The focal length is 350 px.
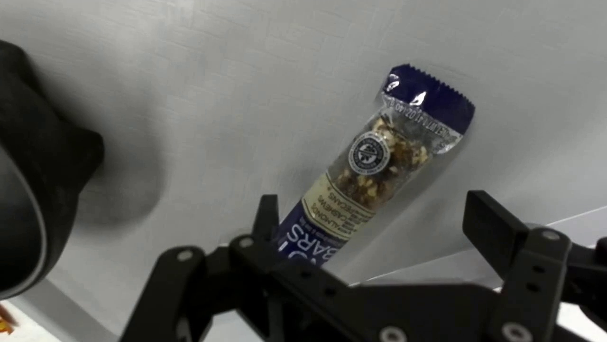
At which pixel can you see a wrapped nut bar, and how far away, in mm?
[363,178], 165 mm

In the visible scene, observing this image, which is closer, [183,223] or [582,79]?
[582,79]

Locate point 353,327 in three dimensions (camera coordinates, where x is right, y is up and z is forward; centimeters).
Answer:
(1.0, -3.3, 7.1)

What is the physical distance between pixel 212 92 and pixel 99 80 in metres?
0.056

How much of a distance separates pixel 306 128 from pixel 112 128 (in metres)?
0.102

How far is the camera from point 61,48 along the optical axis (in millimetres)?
162

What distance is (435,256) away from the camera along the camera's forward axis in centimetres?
20.9

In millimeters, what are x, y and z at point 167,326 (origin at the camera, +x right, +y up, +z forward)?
(-31, -36, 78)

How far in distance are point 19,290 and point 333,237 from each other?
0.470ft

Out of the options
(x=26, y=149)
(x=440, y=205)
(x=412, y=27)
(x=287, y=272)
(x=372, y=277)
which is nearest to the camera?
(x=287, y=272)

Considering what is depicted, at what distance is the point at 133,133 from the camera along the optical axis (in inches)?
7.16

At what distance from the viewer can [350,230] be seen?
181 mm

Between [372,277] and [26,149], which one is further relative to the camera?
[372,277]

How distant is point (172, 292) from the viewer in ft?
0.292

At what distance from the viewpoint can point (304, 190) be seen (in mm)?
192

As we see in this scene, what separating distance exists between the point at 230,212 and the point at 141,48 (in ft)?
0.319

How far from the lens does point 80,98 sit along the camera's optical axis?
0.571 ft

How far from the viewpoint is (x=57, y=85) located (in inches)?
6.75
